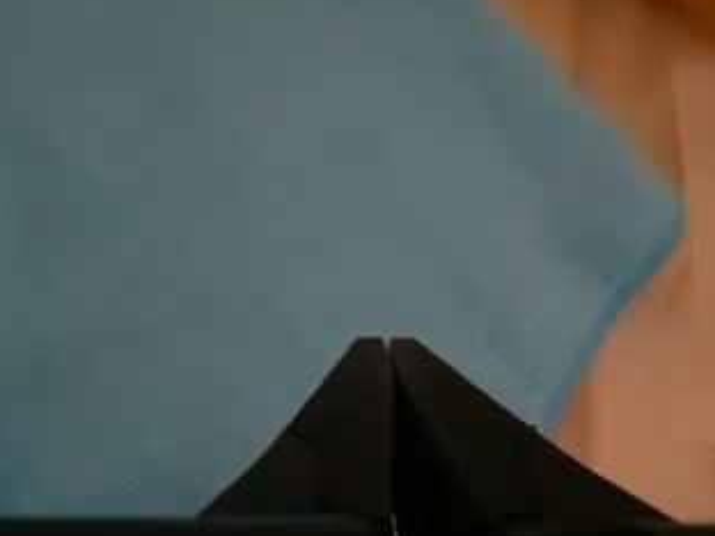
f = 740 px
### depth of pixel <404, 385>
Reply in plain English.
Seen from the camera, pixel <404, 385> lies at a depth of 89 millimetres.

### Say which is nearer to the lens: pixel <450, 424> or pixel <163, 246>. Reply in plain English.
In this photo, of pixel <450, 424> and pixel <163, 246>, the one closer to the camera is pixel <450, 424>.

### What's the distance to pixel <120, 8> from the camera position? Reply in plain English.
From the lens, pixel <120, 8> is about 175 millimetres away.

